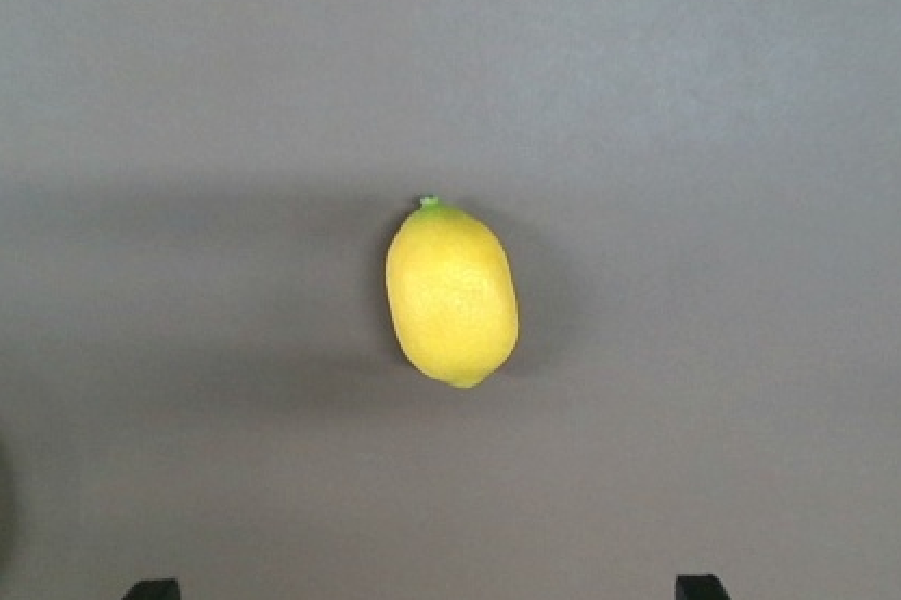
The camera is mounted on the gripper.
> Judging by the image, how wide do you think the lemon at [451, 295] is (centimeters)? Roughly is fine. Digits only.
6
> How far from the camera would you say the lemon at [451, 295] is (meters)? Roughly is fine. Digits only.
0.38
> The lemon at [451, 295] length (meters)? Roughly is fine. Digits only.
0.09
